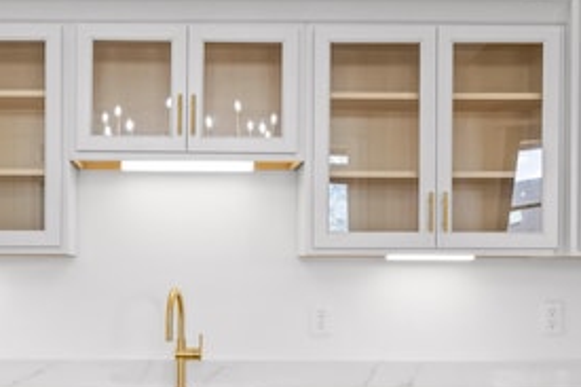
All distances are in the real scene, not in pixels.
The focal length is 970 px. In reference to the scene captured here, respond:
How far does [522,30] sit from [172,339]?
5.17ft

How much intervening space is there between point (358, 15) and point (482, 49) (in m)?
0.43

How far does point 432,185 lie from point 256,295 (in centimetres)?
76

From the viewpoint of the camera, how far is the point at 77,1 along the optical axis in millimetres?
3187

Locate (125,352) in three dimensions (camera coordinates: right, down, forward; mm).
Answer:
(-602, 578, 3471)

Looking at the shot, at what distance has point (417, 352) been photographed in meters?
3.58

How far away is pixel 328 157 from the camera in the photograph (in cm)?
325

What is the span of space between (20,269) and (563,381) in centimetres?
202

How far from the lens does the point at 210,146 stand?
10.5ft

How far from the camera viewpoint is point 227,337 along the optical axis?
3512 mm

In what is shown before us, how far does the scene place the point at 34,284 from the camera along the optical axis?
136 inches

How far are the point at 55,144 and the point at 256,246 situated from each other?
835 millimetres

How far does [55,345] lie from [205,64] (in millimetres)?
1152

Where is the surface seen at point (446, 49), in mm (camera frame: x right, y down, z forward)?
(507, -466, 3312)

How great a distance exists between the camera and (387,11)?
130 inches

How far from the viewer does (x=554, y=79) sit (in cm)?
333

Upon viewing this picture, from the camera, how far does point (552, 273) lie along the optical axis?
3.64 metres

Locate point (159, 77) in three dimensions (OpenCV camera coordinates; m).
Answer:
(-0.44, -0.38, 3.24)
